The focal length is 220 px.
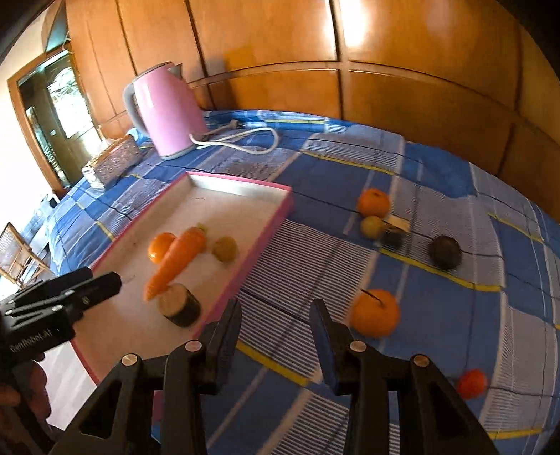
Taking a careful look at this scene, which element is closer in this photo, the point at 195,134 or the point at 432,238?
the point at 432,238

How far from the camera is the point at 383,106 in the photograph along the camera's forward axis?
37.3 cm

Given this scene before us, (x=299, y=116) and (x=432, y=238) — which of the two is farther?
(x=299, y=116)

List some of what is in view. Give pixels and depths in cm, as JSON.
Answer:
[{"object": "dark round fruit", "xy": [445, 252], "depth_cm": 18.5}, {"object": "greenish fruit", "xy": [372, 226], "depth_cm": 22.3}, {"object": "orange", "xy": [375, 313], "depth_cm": 14.6}]

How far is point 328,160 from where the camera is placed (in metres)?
0.358

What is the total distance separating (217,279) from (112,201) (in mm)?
399

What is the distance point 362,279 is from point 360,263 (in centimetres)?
2.0

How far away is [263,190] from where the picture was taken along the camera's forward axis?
0.284 m

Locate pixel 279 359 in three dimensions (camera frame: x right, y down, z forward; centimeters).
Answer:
(0.0, 10.5, 15.3)

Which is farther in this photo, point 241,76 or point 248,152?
point 241,76

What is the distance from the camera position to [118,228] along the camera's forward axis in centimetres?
30.4

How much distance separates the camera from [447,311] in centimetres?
15.7

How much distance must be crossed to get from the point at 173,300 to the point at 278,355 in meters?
0.102

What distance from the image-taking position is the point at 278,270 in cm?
21.7

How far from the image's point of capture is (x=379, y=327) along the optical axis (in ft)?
0.472

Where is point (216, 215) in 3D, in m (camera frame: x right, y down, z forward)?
(-0.085, -0.017, 0.287)

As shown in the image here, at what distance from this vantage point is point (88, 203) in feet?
1.467

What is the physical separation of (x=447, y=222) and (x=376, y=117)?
0.928 ft
